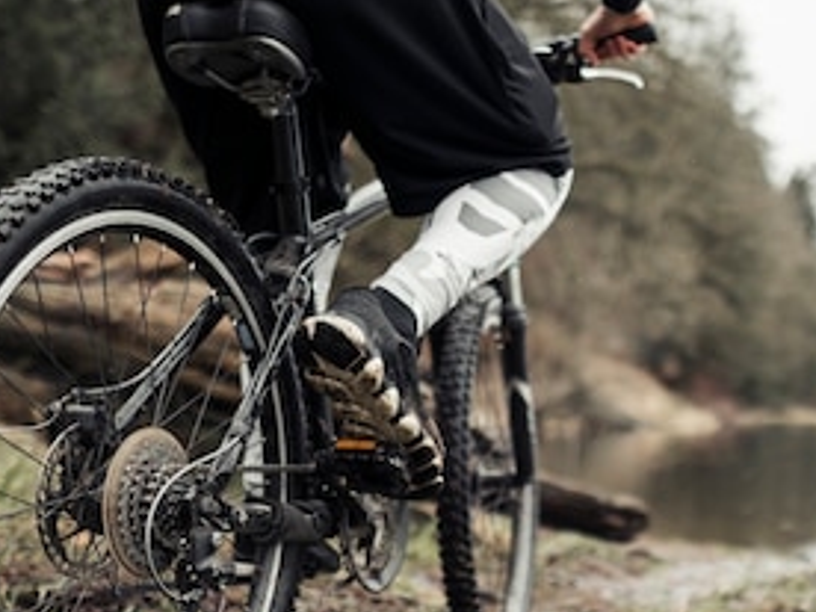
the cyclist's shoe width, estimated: 0.10 meters
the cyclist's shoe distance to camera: 1.41 meters
